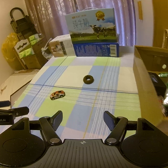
**depth from camera for the open brown cardboard box near <142, 82>**
0.259 m.

**Let me know the depth of the black box near <157, 82>.**
0.248 m.

**I want to know how far pixel <131, 31> is from the camera.**
1.154 m.

**the depth at pixel <18, 55>?**
1.191 m.

**Need depth of pixel <11, 102> from the camera.**
0.691 m.

